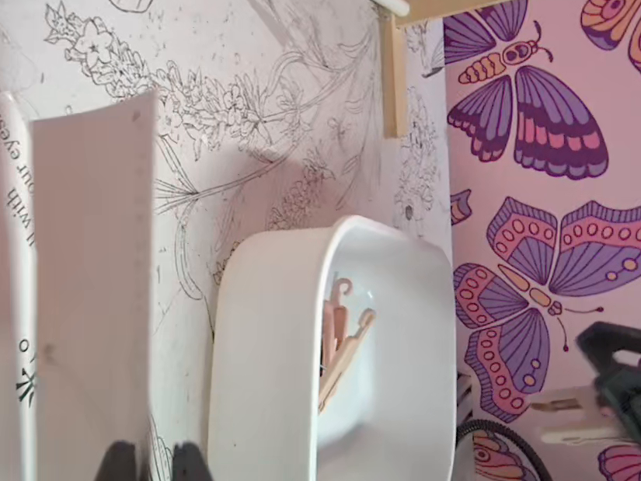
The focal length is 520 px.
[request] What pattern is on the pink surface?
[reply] Purple, pink and orange butterflies
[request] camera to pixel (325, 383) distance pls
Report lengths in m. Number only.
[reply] 0.353
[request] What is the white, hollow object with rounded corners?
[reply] An open container
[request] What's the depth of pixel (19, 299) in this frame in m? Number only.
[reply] 0.166
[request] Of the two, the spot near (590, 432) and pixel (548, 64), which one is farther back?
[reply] pixel (548, 64)
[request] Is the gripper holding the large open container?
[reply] No, the gripper is not holding the container.
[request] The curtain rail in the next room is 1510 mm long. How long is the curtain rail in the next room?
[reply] The curtain rail is 1510 mm long.
